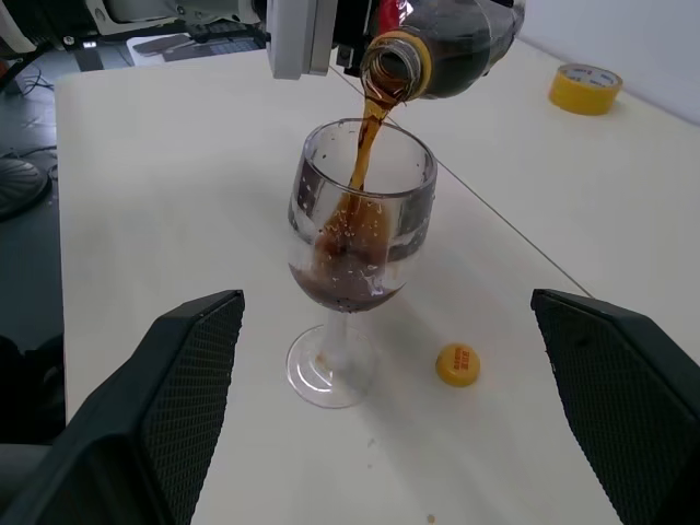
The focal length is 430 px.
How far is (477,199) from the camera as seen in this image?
1.460 feet

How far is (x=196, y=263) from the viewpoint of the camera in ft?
1.189

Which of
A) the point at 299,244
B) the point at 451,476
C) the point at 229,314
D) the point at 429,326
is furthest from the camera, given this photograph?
the point at 429,326

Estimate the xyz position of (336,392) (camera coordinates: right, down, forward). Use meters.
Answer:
(-0.006, 0.087, 0.285)

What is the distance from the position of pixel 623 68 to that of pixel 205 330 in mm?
779

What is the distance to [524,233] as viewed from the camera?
412 mm

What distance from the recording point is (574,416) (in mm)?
85

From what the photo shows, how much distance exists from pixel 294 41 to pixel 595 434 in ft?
0.583

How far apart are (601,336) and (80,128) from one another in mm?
602

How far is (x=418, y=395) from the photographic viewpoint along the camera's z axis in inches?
11.31

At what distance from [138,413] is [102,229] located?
0.387 m

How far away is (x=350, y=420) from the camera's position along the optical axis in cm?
27.2

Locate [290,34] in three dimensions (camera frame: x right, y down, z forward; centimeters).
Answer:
(-2.3, -9.6, 18.1)

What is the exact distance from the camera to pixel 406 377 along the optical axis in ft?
0.972

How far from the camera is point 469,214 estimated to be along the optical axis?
427 millimetres

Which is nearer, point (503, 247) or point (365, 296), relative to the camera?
point (365, 296)

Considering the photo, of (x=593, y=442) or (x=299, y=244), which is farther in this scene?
(x=299, y=244)

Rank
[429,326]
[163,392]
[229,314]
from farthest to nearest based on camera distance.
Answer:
1. [429,326]
2. [229,314]
3. [163,392]

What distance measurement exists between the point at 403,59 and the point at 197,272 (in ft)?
0.827

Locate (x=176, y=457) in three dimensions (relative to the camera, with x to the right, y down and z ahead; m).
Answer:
(-0.026, 0.030, 0.064)

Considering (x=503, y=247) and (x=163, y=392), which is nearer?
(x=163, y=392)

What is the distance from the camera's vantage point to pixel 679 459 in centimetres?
6.2

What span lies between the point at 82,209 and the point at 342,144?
32.9 centimetres
